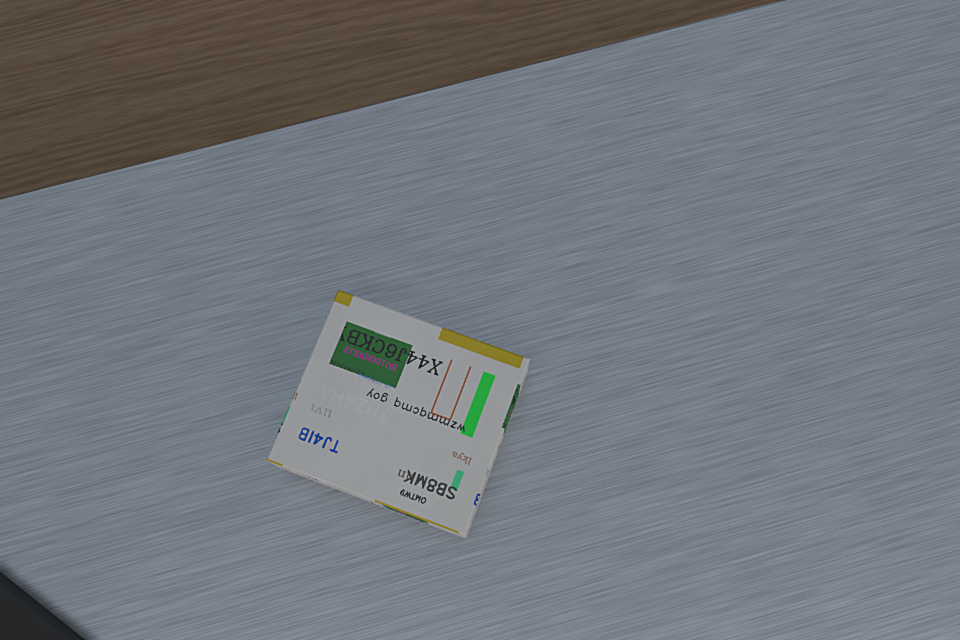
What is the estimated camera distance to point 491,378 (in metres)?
0.418

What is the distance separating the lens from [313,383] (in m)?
0.418

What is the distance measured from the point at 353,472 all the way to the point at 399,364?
4.7 cm

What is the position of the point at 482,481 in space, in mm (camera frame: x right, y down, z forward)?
(1, 64, 408)

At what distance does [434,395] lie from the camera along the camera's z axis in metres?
0.417

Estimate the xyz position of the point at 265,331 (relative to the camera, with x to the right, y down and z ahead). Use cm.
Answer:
(-9.4, 0.5, 45.3)

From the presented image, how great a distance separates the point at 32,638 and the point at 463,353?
207 mm

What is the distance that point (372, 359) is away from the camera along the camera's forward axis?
421 millimetres

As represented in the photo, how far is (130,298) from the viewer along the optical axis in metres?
0.457

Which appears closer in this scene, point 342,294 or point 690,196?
point 342,294

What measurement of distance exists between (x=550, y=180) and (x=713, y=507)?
0.528 feet

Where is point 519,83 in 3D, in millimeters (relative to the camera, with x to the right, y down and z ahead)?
(18, -110, 482)

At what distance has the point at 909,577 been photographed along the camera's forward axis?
426mm

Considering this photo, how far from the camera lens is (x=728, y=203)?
1.530ft

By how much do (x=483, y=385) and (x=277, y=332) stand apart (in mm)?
99

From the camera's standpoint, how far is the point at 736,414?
0.443 m

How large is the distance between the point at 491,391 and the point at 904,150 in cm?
22.4

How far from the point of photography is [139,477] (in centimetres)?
43.7

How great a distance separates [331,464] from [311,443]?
1.2 cm

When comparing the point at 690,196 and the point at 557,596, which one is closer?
the point at 557,596
